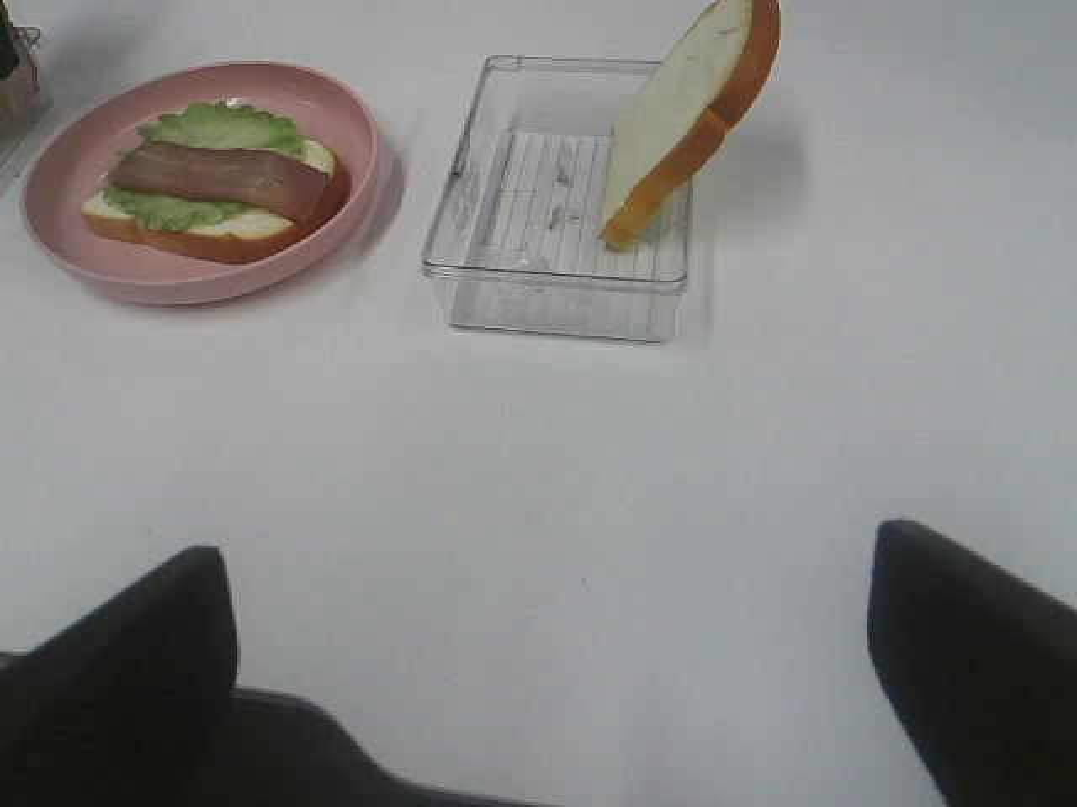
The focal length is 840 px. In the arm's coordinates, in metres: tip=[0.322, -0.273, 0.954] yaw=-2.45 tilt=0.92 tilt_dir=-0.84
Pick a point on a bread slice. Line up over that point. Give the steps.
Bread slice: pixel (704, 84)
Where the gripper would land: (557, 778)
Gap right in the image ≈ 0.080 m
Gap up in the image ≈ 0.302 m
Image right, in the arm's axes = (cos(yaw), sin(yaw)) = (cos(-2.45), sin(-2.45)) = (-0.770, -0.638)
Image up, in the arm's axes = (-sin(yaw), cos(yaw)) = (0.638, -0.770)
Move = gap right * image right + gap up * image up = 0.080 * (-0.770, -0.638) + 0.302 * (0.638, -0.770) = (0.131, -0.284) m
Target = tip + move = (0.322, -0.273) + (0.131, -0.284) = (0.453, -0.557) m
Length of the move = sqrt(0.131^2 + (-0.284)^2) = 0.313 m
Already lined up (within 0.02 m)? 0.313 >= 0.02, so no
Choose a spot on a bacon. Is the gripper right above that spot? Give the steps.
Bacon: pixel (271, 180)
Where the gripper would land: (557, 778)
Gap right in the image ≈ -0.152 m
Gap up in the image ≈ 0.304 m
Image right, in the arm's axes = (cos(yaw), sin(yaw)) = (cos(-2.45), sin(-2.45)) = (-0.770, -0.638)
Image up, in the arm's axes = (-sin(yaw), cos(yaw)) = (0.638, -0.770)
Move = gap right * image right + gap up * image up = -0.152 * (-0.770, -0.638) + 0.304 * (0.638, -0.770) = (0.311, -0.137) m
Target = tip + move = (0.322, -0.273) + (0.311, -0.137) = (0.633, -0.410) m
Length of the move = sqrt(0.311^2 + (-0.137)^2) = 0.340 m
Lined up (within 0.02 m)? 0.340 >= 0.02, so no
